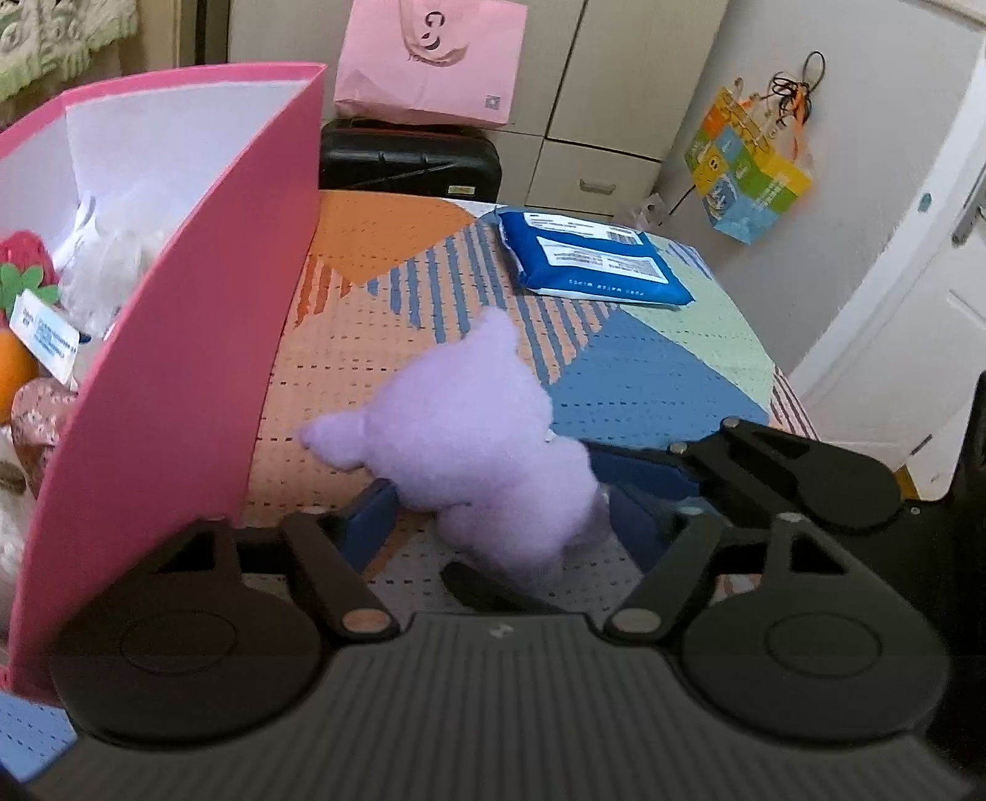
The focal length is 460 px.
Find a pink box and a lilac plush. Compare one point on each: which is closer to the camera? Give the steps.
Pink box: at (220, 145), depth: about 21.9 cm
Lilac plush: at (456, 429), depth: about 15.3 cm
Depths: 15.3 < 21.9
Closer to the camera: lilac plush
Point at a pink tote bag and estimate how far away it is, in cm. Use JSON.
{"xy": [447, 65], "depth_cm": 66.5}
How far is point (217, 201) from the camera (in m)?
0.102
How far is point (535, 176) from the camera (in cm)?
103.3
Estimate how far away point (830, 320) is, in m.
0.623
